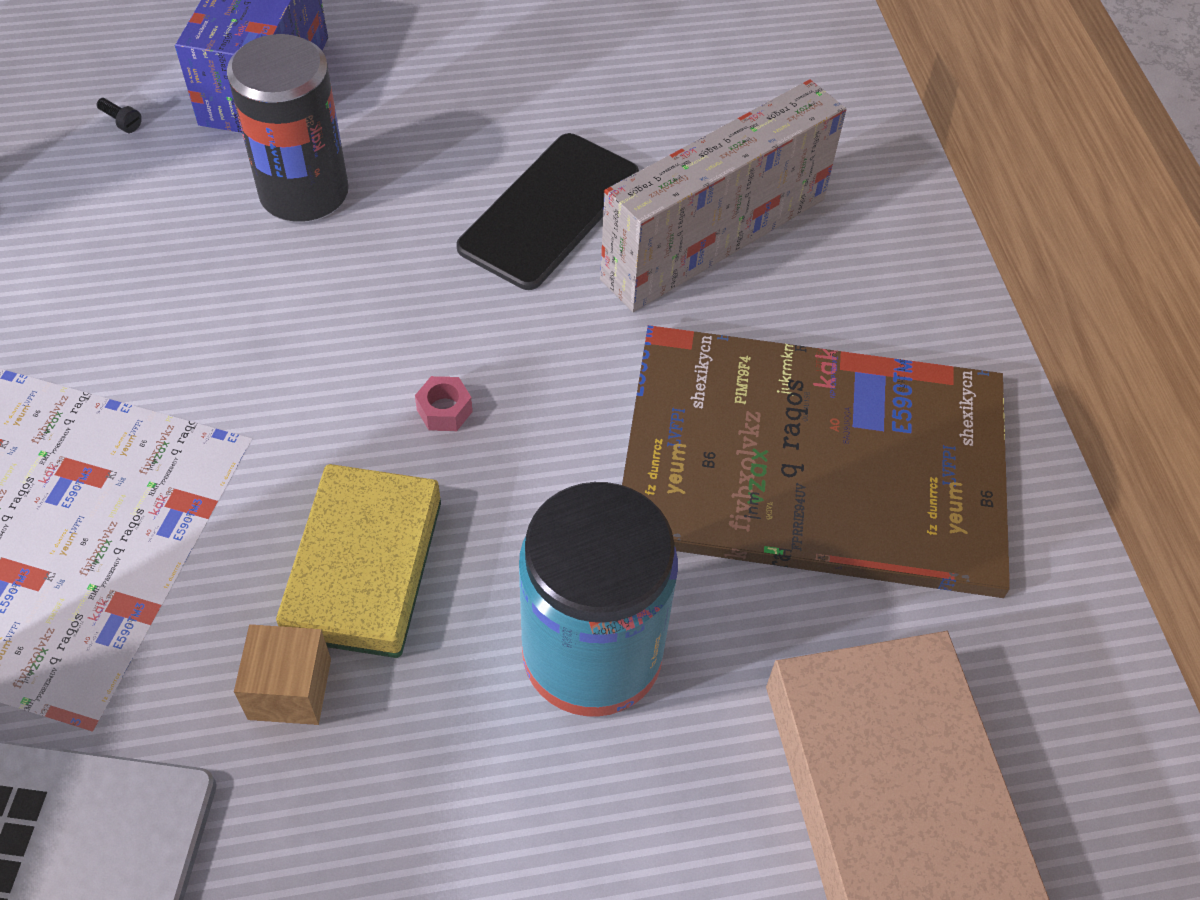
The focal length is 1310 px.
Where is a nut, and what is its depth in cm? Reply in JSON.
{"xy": [443, 391], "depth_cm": 86.9}
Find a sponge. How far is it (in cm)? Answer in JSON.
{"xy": [362, 559], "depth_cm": 77.7}
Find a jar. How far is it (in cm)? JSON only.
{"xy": [596, 597], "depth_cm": 64.8}
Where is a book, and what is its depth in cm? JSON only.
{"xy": [824, 460], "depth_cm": 84.3}
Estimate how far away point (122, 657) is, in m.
0.765
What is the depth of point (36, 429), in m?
0.851
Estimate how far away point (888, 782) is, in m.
0.698
